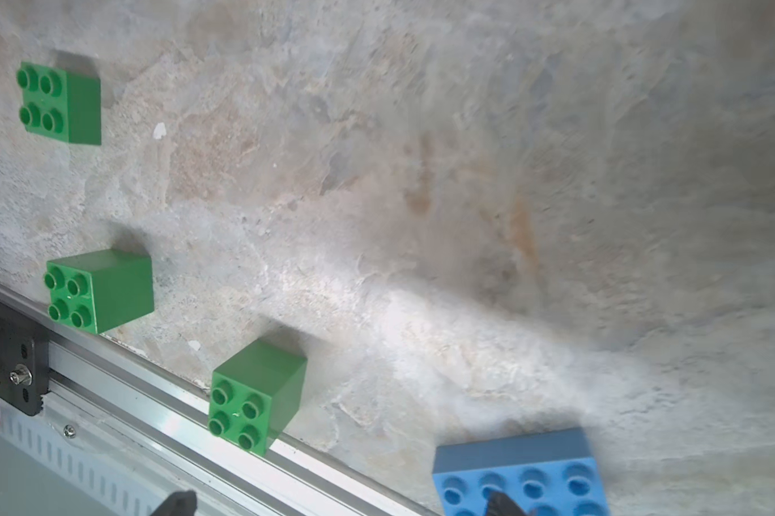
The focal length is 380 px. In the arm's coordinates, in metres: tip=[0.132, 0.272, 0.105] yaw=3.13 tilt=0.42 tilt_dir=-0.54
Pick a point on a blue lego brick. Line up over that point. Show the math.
Blue lego brick: pixel (543, 467)
Where the gripper would land: (412, 351)
Gap right in the picture ≈ 0.057 m
Gap up in the picture ≈ -0.031 m
Picture right, in the arm's axes = (cos(yaw), sin(yaw)) = (cos(3.13), sin(3.13)) = (-1.000, 0.012)
Picture up, in the arm's axes = (-sin(yaw), cos(yaw)) = (-0.012, -1.000)
Move = gap right × picture right + gap up × picture up = 0.057 × (-1.000, 0.012) + (-0.031) × (-0.012, -1.000) = (-0.057, 0.032) m
Target = tip + move = (0.132, 0.272) + (-0.057, 0.032) = (0.075, 0.304) m
Distance to move = √((-0.057)² + 0.032²) = 0.065 m
Lined up before the move (within 0.02 m)? 0.065 ≥ 0.02, so no
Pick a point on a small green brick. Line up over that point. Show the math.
Small green brick: pixel (256, 394)
Where the gripper would land: (412, 351)
Gap right in the picture ≈ -0.063 m
Gap up in the picture ≈ -0.015 m
Picture right, in the arm's axes = (cos(yaw), sin(yaw)) = (cos(3.13), sin(3.13)) = (-1.000, 0.012)
Picture up, in the arm's axes = (-sin(yaw), cos(yaw)) = (-0.012, -1.000)
Move = gap right × picture right + gap up × picture up = -0.063 × (-1.000, 0.012) + (-0.015) × (-0.012, -1.000) = (0.063, 0.014) m
Target = tip + move = (0.132, 0.272) + (0.063, 0.014) = (0.195, 0.286) m
Distance to move = √(0.063² + 0.014²) = 0.065 m
Lined up before the move (within 0.02 m)? 0.065 ≥ 0.02, so no
